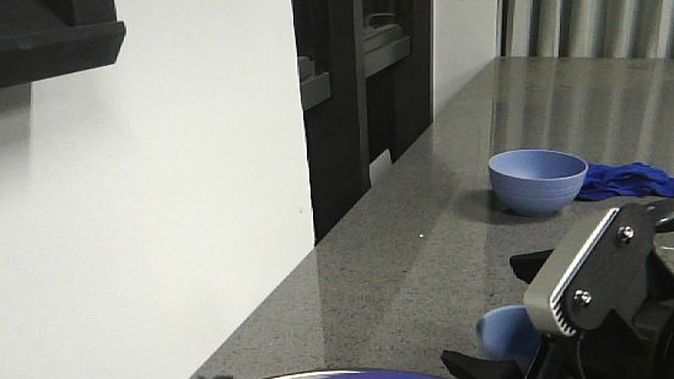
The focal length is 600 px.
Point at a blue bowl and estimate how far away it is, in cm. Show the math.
Location: (535, 182)
Opposite edges: (491, 182), (582, 182)
Apparent span = 582 - 491 = 91 px
True span ≈ 12.6 cm
Depth = focal length × true span / apparent span = 600 × 12.6 / 91 = 83.1 cm
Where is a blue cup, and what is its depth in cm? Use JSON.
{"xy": [508, 337], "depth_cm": 47.5}
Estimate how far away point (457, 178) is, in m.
1.054
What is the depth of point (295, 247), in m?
0.762
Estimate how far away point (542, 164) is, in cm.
93.4
